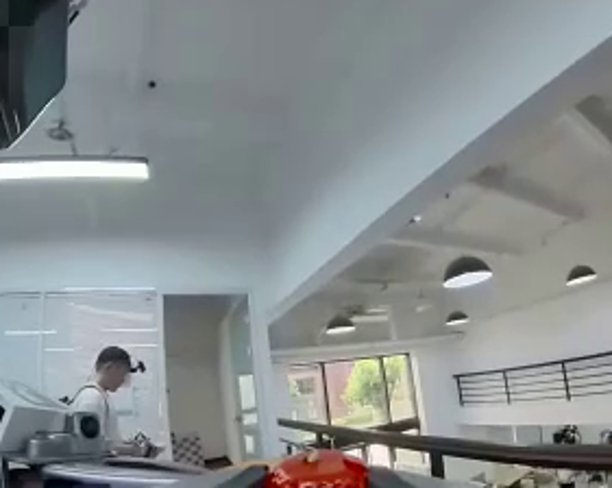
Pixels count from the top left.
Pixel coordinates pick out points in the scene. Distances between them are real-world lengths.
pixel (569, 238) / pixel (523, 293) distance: 3.8ft.
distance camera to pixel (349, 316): 15.5ft.
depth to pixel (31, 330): 6.8ft.
